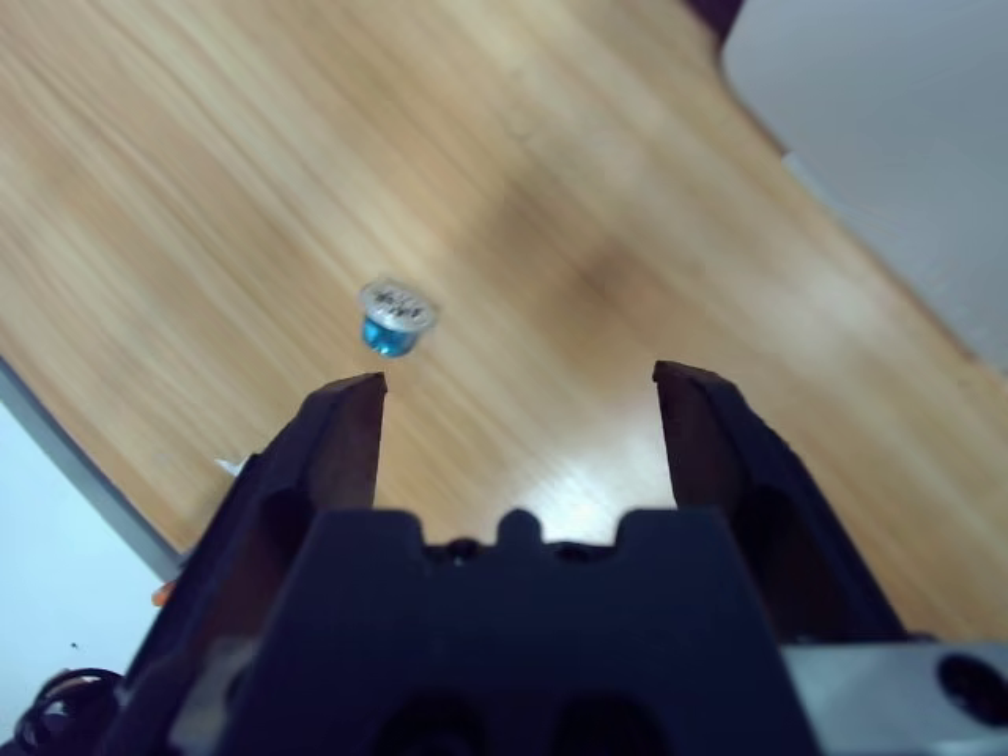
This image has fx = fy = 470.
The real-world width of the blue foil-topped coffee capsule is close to 35 millimetres.
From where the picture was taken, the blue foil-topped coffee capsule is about 218 millimetres away.
